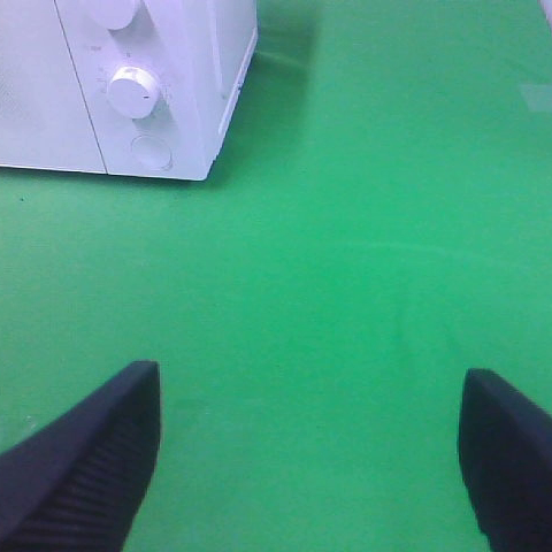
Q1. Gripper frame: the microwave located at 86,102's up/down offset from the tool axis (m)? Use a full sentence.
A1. Measured in the wrist cam image, the microwave located at 86,102's vertical distance from the end effector's aim line is 0.020 m up.

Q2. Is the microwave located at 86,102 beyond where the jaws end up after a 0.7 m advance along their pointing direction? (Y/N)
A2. N.

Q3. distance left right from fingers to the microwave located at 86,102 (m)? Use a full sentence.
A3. Measured left/right from the fingertips, the microwave located at 86,102 sits 0.180 m to the left.

